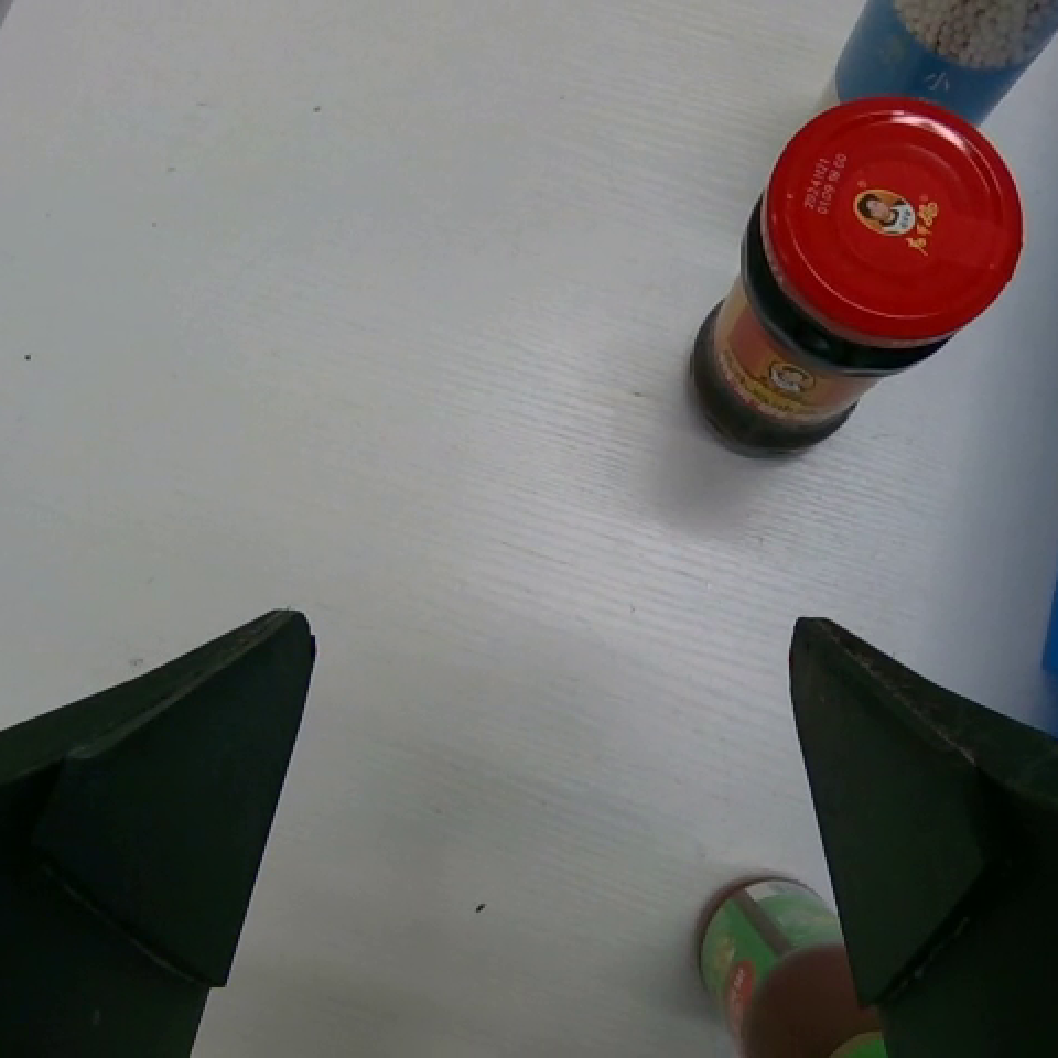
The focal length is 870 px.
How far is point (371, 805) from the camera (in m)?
0.321
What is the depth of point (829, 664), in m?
0.126
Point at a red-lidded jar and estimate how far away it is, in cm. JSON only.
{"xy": [884, 236], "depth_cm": 21.6}
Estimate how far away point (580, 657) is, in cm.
33.1
